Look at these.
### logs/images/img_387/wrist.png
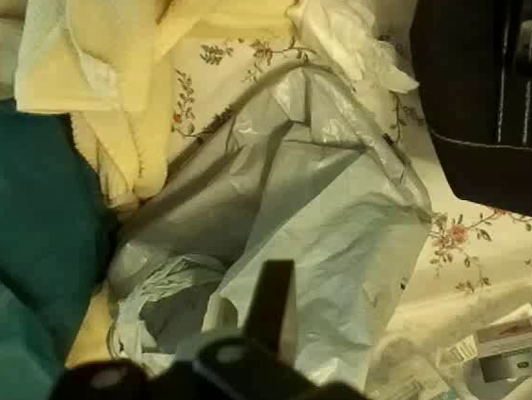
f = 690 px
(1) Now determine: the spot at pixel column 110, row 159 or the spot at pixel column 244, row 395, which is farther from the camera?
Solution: The spot at pixel column 110, row 159.
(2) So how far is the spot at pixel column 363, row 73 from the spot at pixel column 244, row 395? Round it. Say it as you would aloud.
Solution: Forty-nine centimetres.
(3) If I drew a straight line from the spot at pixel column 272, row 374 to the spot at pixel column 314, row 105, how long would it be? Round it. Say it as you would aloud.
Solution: Fifty-two centimetres.
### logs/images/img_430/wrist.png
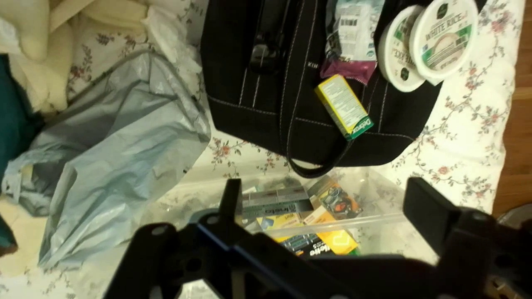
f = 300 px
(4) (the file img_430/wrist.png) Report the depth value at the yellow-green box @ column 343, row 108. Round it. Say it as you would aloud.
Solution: Forty-nine centimetres.
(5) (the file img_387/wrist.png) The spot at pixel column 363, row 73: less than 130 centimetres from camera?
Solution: Yes.
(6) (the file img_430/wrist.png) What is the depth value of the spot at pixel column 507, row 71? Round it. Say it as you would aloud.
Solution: Fifty-nine centimetres.
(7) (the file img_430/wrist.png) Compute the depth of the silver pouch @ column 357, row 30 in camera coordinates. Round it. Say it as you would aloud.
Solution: Forty-five centimetres.
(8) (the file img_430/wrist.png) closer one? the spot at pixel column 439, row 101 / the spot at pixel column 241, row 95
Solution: The spot at pixel column 241, row 95.
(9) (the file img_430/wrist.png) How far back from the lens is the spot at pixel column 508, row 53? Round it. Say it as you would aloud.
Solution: Fifty-eight centimetres.
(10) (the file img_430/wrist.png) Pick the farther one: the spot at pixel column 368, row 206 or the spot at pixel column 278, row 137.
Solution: The spot at pixel column 368, row 206.
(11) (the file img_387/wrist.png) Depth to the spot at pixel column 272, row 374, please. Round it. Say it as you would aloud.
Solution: Eleven centimetres.
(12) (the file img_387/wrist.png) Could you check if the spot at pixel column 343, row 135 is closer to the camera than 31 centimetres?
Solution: No.
